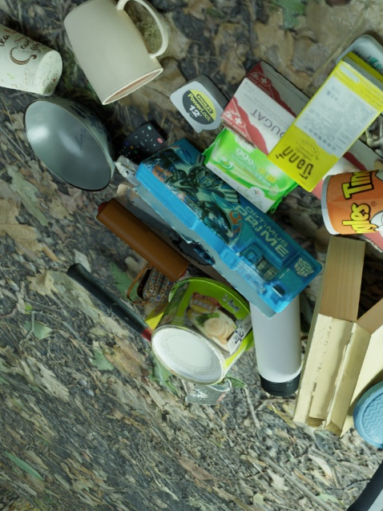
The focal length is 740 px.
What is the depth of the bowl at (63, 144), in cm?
101.5
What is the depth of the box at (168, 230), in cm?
101.3
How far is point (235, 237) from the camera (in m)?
0.876
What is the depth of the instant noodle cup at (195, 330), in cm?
105.9
